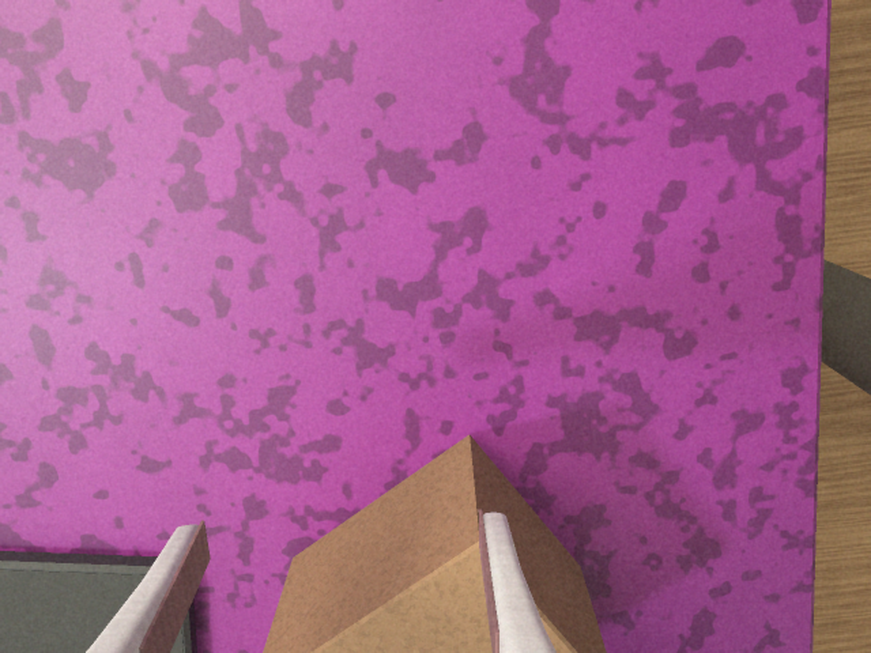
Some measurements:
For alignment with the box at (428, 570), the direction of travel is right.
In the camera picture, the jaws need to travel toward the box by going down.
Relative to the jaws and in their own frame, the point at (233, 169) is 3.4 cm left, 6.2 cm up and 7.5 cm forward.
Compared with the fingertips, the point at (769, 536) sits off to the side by 12.4 cm right.
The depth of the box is 16.8 cm.
